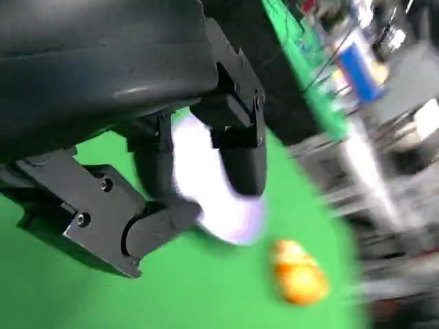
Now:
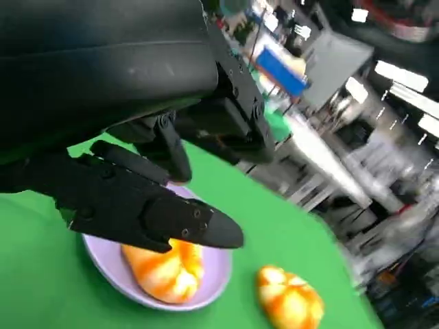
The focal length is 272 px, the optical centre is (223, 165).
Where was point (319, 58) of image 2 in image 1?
[405, 71]
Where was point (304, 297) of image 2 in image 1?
[314, 275]
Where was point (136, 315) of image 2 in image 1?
[186, 232]
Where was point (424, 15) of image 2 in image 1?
out of view
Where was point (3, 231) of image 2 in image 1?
[115, 135]
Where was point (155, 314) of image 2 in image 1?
[198, 237]
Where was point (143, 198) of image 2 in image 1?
moved
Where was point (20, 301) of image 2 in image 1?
hidden
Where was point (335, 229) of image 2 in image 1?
[353, 245]
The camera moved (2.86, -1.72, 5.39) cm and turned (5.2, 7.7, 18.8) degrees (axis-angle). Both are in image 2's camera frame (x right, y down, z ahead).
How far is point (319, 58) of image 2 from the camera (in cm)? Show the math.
In image 1: (405, 71)
Lens distortion: small
Without the rotation = (405, 71) rotated by (-5.2, -7.7, -18.8) degrees = (321, 60)
Parallax in x = 321 - 319 = 2 px, too small to triangulate
Depth by eye ~ 146.7 cm
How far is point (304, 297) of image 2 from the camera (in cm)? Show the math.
In image 1: (314, 275)
Lens distortion: small
Without the rotation = (314, 275) rotated by (-5.2, -7.7, -18.8) degrees = (312, 269)
Parallax in y = 269 - 297 = -28 px
Pixels from centre = 269 - 165 = 104 px
Depth = (focal length * move down - pixels from centre * move ahead) / parallax = (272 * (-1.72) - 104 * 5.39) / (-28) = (-467.84 - 560.56) / (-28) = -1028.4 / (-28) = 36.7 cm
